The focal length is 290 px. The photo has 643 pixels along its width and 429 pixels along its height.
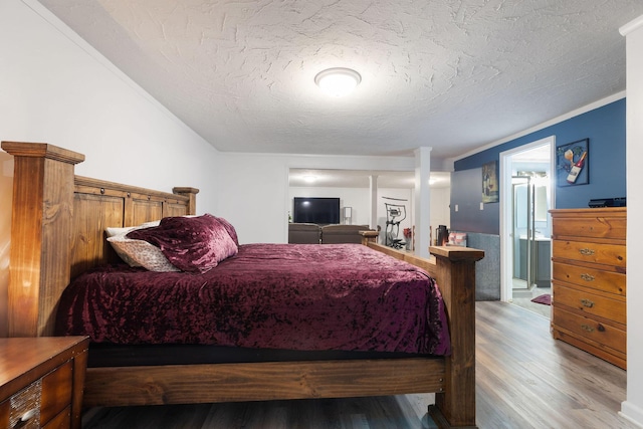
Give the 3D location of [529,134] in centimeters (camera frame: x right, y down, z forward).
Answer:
(258, -100, 356)

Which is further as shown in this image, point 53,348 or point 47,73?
point 47,73

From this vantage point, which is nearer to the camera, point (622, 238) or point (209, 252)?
point (209, 252)

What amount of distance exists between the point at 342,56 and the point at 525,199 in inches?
170

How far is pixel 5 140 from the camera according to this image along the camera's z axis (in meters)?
1.36

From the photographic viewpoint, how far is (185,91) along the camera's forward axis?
2.51 metres

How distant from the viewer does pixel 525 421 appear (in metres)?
1.55

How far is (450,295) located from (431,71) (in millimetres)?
1633

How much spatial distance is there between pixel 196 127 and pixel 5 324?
272 centimetres

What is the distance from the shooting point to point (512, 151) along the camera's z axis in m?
3.85

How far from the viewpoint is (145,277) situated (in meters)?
1.39

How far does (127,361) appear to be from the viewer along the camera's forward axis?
1.33 m

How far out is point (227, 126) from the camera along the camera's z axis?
3.46m

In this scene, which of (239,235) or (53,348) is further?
(239,235)

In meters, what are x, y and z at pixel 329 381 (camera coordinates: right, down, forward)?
(0.04, 0.81, 1.39)

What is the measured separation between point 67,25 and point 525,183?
5.63 meters

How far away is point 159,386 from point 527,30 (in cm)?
269

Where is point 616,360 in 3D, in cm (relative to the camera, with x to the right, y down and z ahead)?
(224, 111, 219)

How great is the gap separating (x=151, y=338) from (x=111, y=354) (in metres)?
0.21

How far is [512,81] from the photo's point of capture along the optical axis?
2.29m

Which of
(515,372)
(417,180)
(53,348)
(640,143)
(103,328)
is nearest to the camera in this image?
(53,348)

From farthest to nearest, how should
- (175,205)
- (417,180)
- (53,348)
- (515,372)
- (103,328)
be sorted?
(417,180)
(175,205)
(515,372)
(103,328)
(53,348)

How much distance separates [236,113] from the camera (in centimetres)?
301
